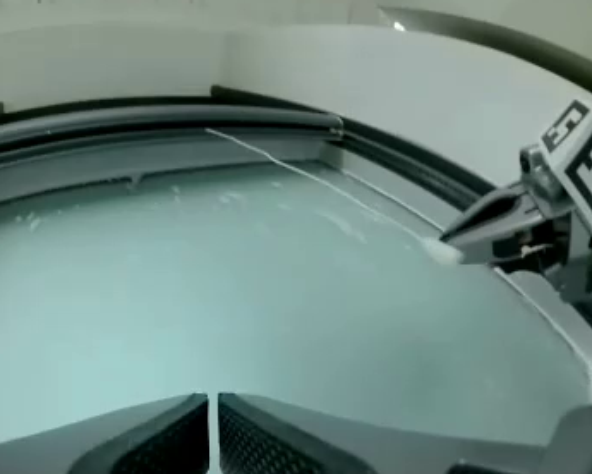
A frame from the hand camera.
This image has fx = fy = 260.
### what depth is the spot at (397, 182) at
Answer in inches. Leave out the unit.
22.1

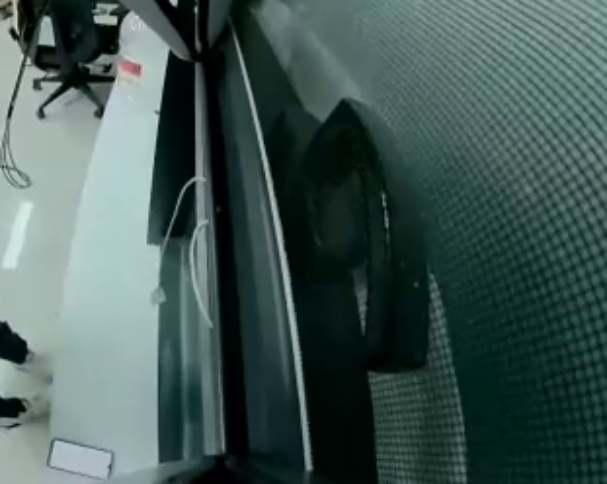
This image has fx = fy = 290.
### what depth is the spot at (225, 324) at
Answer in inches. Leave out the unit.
4.7

